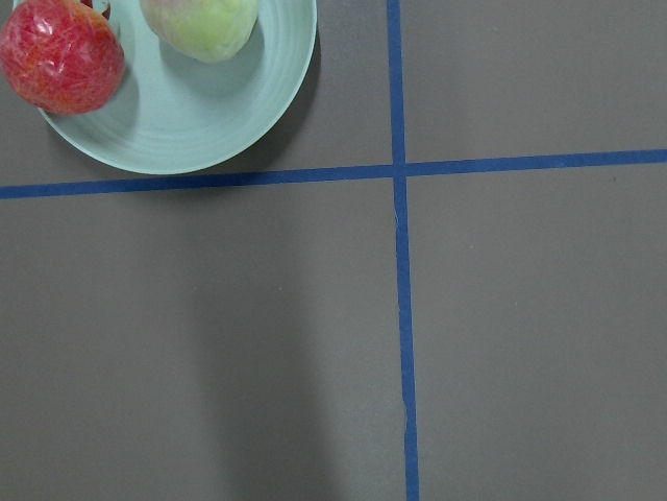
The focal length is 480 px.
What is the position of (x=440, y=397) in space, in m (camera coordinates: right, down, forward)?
(0.085, 0.119, 0.386)

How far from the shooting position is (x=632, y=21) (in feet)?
1.209

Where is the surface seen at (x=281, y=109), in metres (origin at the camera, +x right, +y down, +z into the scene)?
(-0.038, -0.102, 0.352)

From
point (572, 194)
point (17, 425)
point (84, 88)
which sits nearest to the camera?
point (84, 88)

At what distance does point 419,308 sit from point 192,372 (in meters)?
0.192

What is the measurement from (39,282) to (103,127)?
0.139 m

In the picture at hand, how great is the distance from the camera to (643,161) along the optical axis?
14.65 inches

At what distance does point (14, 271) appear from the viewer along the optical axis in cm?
39.6

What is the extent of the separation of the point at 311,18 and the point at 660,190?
298 mm

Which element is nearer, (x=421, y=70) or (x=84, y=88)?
(x=84, y=88)

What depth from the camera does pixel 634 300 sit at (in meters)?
0.376

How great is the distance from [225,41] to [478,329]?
0.936ft

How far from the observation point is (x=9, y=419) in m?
0.401

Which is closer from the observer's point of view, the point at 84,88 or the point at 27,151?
the point at 84,88

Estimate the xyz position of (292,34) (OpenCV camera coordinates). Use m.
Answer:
(-0.031, -0.161, 0.363)

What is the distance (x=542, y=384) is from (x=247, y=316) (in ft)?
0.793

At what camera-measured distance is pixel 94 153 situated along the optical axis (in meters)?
0.362

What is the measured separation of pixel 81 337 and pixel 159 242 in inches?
4.05

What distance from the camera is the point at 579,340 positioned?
0.379 meters

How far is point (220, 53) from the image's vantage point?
33.9 centimetres

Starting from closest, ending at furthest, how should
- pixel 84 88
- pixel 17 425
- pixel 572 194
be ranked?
pixel 84 88 < pixel 572 194 < pixel 17 425

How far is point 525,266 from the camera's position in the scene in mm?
379

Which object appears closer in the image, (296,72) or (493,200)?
(296,72)
